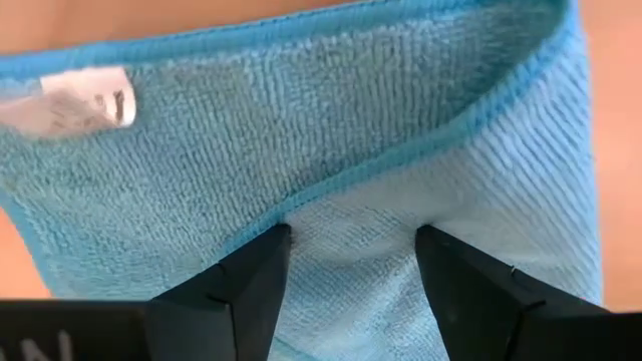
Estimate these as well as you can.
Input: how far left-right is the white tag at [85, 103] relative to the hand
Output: Left: 7.4 cm
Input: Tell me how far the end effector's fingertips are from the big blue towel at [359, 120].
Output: ~4.1 cm
